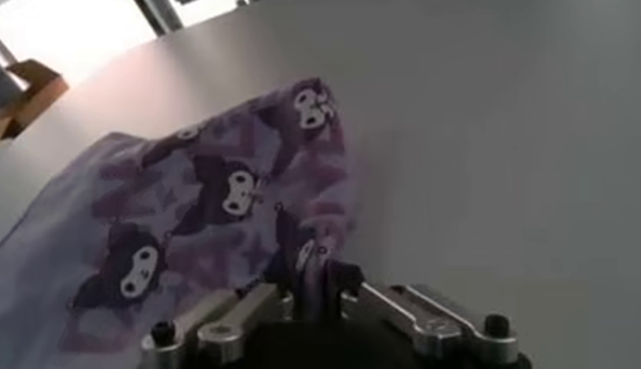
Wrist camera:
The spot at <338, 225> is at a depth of 22.5 centimetres.
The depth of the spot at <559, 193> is 20.2 centimetres.
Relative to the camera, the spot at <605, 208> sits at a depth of 19.0 centimetres.
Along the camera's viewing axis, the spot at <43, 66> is 253.2 centimetres out.
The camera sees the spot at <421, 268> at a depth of 20.6 centimetres.
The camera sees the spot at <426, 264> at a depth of 20.7 centimetres.
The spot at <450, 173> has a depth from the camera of 23.7 centimetres.
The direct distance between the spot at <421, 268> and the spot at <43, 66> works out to 282.5 centimetres.
